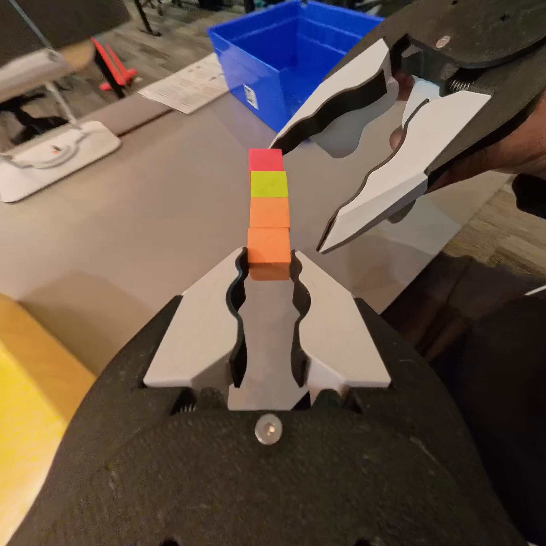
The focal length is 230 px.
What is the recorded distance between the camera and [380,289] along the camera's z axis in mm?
244

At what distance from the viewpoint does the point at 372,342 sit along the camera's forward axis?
0.075 metres

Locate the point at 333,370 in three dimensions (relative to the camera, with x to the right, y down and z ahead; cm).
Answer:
(1.7, 2.8, 6.6)

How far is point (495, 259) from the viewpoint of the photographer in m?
0.942

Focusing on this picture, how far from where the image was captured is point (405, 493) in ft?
0.137

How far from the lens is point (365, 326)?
3.18 inches

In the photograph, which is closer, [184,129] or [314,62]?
[184,129]

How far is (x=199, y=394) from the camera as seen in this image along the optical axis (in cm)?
6.2

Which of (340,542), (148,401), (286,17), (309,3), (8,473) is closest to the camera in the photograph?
(340,542)

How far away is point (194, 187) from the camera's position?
0.366 meters

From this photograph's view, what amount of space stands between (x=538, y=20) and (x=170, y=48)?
3.952 m

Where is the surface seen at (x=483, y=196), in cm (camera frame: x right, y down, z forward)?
(26.5, -9.6, 28.9)

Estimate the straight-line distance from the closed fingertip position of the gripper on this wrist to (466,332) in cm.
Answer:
21.4

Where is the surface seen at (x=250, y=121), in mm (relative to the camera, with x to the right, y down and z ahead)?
(-44, -297, 448)

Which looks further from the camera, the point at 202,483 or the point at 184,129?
the point at 184,129

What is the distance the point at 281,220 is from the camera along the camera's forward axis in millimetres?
145

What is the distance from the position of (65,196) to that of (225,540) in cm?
52.8

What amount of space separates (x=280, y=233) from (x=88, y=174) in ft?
1.539

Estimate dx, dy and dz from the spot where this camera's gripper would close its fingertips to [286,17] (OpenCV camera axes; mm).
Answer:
(28, -524, 330)

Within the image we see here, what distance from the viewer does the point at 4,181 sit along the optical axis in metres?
0.429

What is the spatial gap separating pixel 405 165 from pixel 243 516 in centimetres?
14.2

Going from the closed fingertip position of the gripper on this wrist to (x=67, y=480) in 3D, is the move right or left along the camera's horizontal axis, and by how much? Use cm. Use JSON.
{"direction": "left", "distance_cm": 4.1}

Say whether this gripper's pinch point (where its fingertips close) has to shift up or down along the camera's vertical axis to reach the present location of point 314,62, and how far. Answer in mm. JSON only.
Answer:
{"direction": "up", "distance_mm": 448}

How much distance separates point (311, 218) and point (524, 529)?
0.974ft

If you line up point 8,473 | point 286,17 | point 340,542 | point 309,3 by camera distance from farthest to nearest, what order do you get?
point 286,17 → point 309,3 → point 8,473 → point 340,542

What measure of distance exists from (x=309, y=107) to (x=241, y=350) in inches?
6.67

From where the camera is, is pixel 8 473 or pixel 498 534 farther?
pixel 8 473
